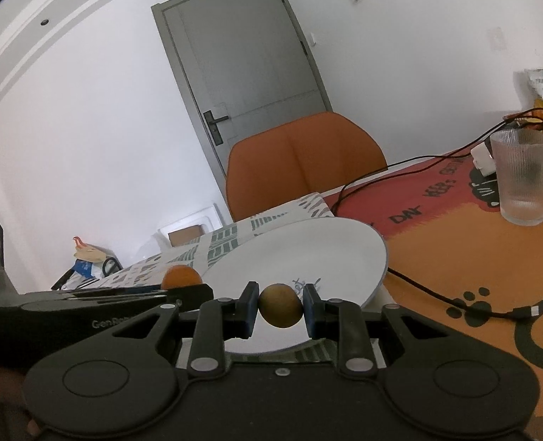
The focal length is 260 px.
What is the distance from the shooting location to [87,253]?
5.435 ft

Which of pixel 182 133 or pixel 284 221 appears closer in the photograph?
pixel 284 221

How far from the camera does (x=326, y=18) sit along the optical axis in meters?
1.056

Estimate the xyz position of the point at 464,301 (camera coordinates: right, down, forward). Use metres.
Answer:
(0.162, 0.068, 0.171)

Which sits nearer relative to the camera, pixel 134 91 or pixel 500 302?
pixel 500 302

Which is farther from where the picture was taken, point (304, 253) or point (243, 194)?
point (243, 194)

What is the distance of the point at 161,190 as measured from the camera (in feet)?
5.630

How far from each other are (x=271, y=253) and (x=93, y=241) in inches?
80.23

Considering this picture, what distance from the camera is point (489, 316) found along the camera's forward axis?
14.3 cm

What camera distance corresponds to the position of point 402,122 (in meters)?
0.921

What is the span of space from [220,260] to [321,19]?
56.13 inches

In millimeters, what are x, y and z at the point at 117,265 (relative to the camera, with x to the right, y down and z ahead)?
(-1216, 346, 1796)

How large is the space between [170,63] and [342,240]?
173.3 cm

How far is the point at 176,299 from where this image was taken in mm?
145

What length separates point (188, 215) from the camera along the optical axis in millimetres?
1785

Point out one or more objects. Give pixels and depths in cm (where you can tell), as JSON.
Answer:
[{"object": "brownish-green fruit", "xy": [280, 305], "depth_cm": 11.7}, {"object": "glass", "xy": [523, 176]}]

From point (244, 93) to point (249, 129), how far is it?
0.244m

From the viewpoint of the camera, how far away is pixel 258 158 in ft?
2.541
